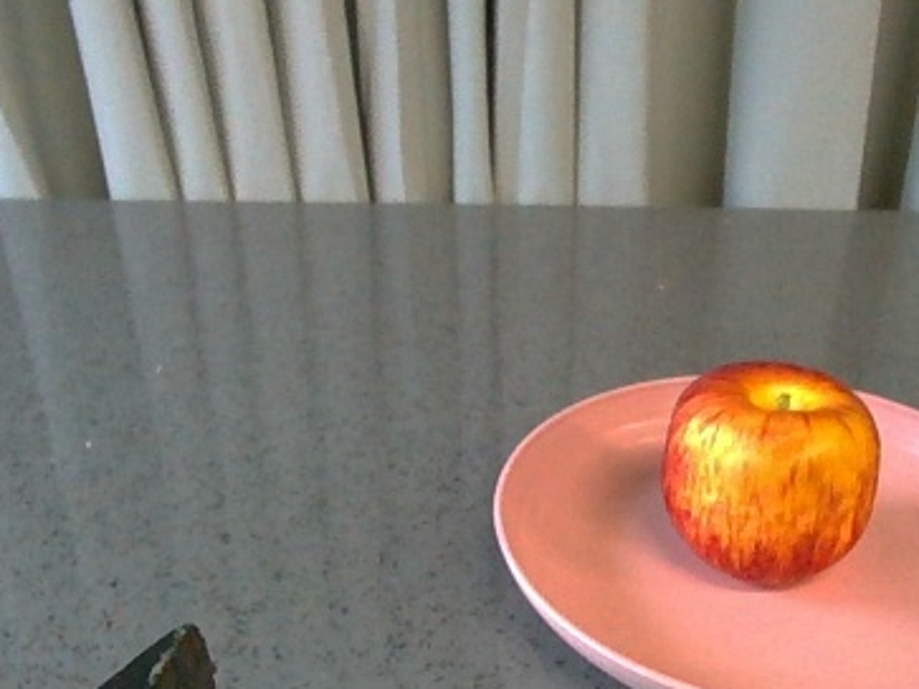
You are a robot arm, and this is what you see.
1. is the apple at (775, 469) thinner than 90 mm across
Yes.
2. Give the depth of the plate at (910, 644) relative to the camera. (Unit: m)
Around 0.317 m.
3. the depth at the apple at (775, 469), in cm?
Around 30.9 cm.
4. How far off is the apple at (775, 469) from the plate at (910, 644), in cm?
Around 7.1 cm.
